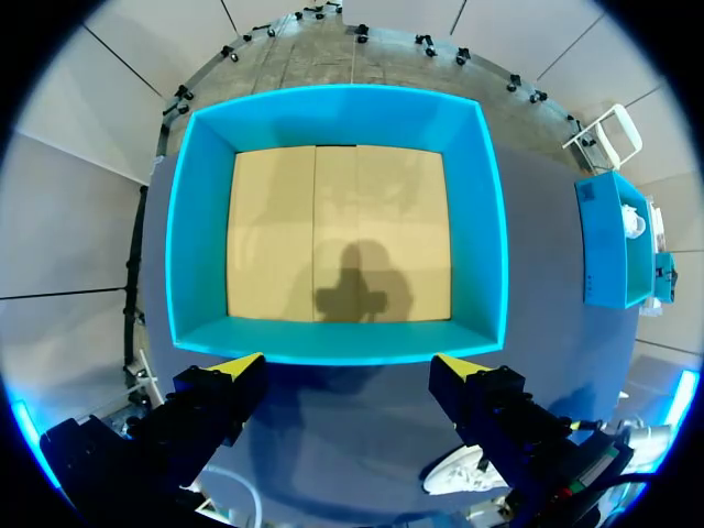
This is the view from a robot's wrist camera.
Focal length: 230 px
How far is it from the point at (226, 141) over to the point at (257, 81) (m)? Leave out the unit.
1.310
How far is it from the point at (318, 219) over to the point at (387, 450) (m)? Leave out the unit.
0.439
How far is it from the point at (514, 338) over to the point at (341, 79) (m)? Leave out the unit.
1.482
